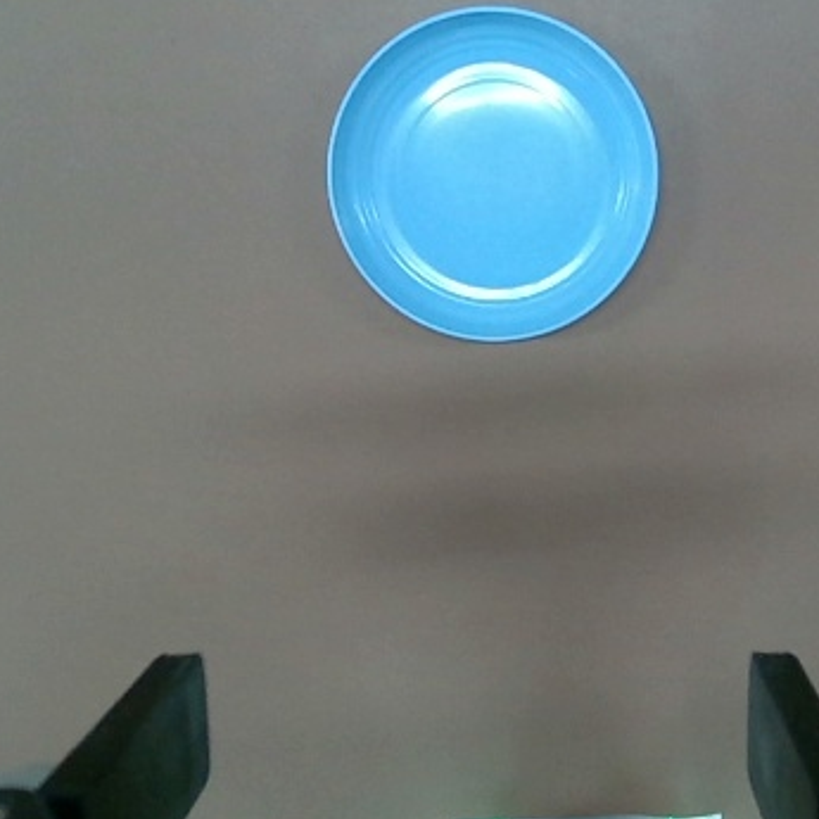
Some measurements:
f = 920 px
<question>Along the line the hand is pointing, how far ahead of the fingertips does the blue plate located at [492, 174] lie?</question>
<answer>About 16.3 inches, forward only.</answer>
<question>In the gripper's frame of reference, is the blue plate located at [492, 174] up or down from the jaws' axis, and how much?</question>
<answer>Move 4.7 inches up.</answer>
